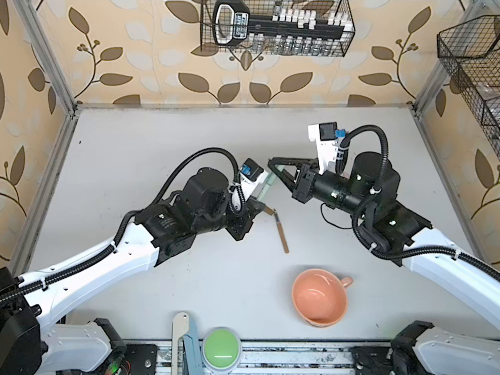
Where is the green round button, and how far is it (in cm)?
(222, 348), 75.3 cm
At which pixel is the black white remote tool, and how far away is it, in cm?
(232, 22), 84.4 cm
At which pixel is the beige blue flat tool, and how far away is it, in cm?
(185, 337), 75.8 cm
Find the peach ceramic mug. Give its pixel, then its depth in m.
(321, 296), 0.832 m
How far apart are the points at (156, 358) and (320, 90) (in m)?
0.891
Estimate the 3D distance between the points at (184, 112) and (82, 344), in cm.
76.9
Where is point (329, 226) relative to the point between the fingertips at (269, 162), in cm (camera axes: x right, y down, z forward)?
10.5, 11.6, -4.8
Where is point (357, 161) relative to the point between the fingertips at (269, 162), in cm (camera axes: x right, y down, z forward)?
12.2, -0.8, -14.1
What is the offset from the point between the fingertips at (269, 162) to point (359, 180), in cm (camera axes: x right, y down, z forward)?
12.0, 2.0, -15.9
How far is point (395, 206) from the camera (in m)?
0.614
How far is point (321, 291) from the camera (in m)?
0.832
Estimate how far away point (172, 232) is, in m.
0.557
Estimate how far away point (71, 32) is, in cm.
104.7
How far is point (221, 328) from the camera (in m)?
0.804
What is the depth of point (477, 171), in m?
1.003
